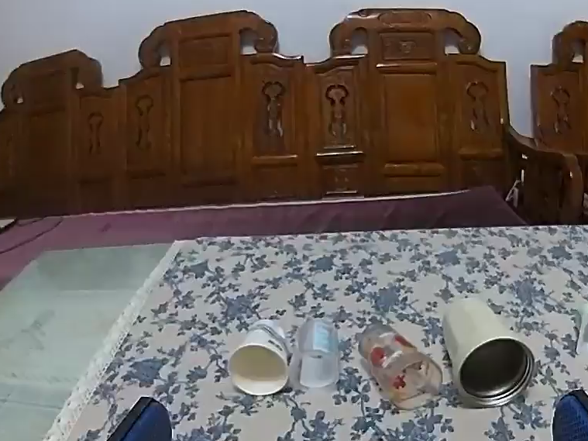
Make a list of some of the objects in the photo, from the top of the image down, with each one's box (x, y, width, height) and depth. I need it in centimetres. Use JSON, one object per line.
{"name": "white paper cup", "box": [443, 298, 91, 110], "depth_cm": 51.4}
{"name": "clear plastic cup", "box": [290, 318, 50, 71], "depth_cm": 54.8}
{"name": "white paper cup", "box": [229, 319, 62, 76], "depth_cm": 53.7}
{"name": "clear glass cup", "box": [358, 323, 85, 86], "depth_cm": 56.7}

